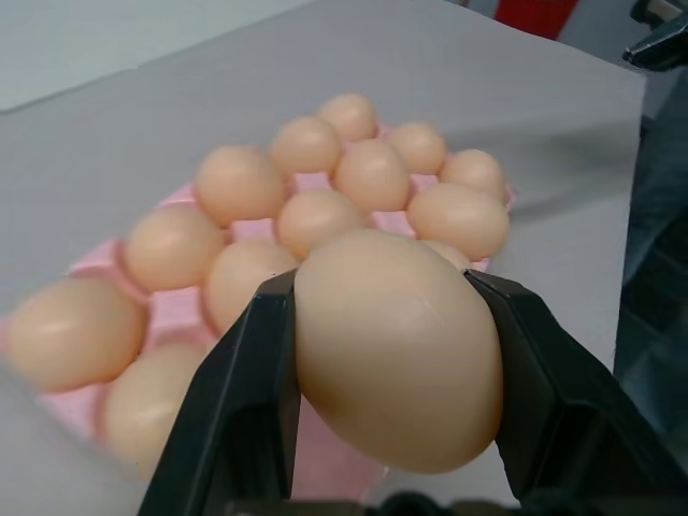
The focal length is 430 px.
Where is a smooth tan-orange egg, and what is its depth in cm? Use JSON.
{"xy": [397, 346], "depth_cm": 7.1}
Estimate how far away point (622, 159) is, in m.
0.379
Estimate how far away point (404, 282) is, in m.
0.076
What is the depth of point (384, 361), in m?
0.071
